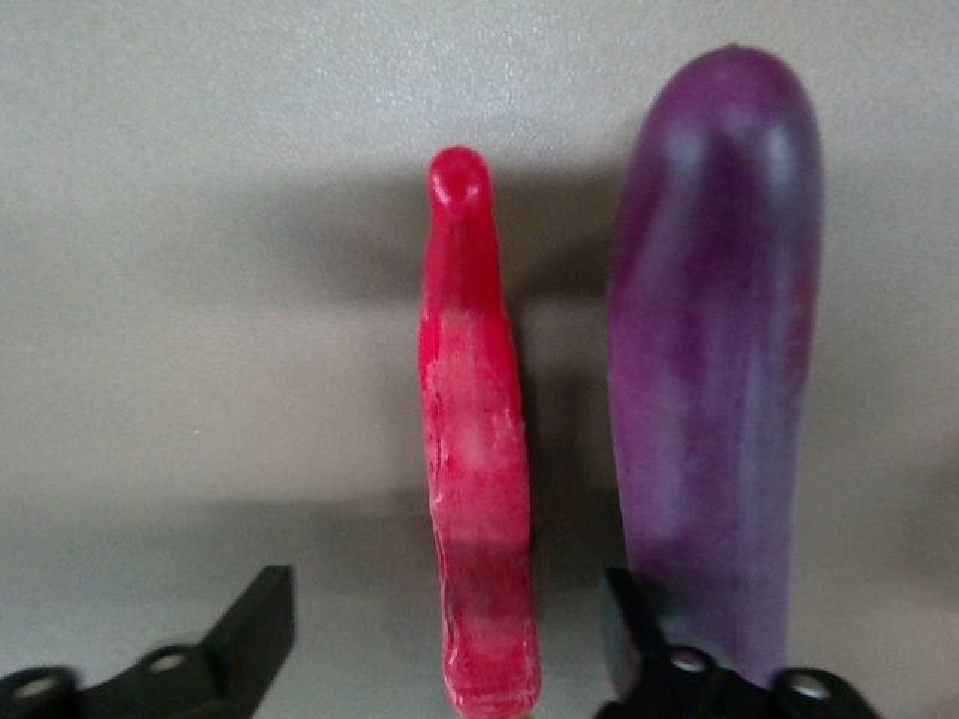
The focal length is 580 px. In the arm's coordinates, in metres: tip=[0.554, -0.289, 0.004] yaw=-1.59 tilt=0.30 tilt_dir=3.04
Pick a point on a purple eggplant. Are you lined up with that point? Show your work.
Purple eggplant: pixel (714, 280)
Spot straight below the gripper: (447, 585)
Gap right in the image ≈ 0.053 m
Gap up in the image ≈ 0.095 m
Image right, in the arm's axes = (cos(yaw), sin(yaw)) = (cos(-1.59), sin(-1.59)) = (-0.019, -1.000)
Image up, in the arm's axes = (-sin(yaw), cos(yaw)) = (1.000, -0.019)
Move = gap right · image right + gap up · image up = 0.053 · (-0.019, -1.000) + 0.095 · (1.000, -0.019) = (0.094, -0.055) m
Target = tip + move = (0.554, -0.289) + (0.094, -0.055) = (0.648, -0.344) m
Distance to move = √(0.094² + (-0.055)²) = 0.109 m
Lined up (within 0.02 m)? 0.109 ≥ 0.02, so no
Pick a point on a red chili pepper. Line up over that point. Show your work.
Red chili pepper: pixel (477, 463)
Spot straight below the gripper: (447, 585)
Gap right in the image ≈ 0.009 m
Gap up in the image ≈ 0.045 m
Image right, in the arm's axes = (cos(yaw), sin(yaw)) = (cos(-1.59), sin(-1.59)) = (-0.019, -1.000)
Image up, in the arm's axes = (-sin(yaw), cos(yaw)) = (1.000, -0.019)
Move = gap right · image right + gap up · image up = 0.009 · (-0.019, -1.000) + 0.045 · (1.000, -0.019) = (0.045, -0.010) m
Target = tip + move = (0.554, -0.289) + (0.045, -0.010) = (0.599, -0.299) m
Distance to move = √(0.045² + (-0.010)²) = 0.046 m
Lined up already (within 0.02 m)? 0.046 ≥ 0.02, so no
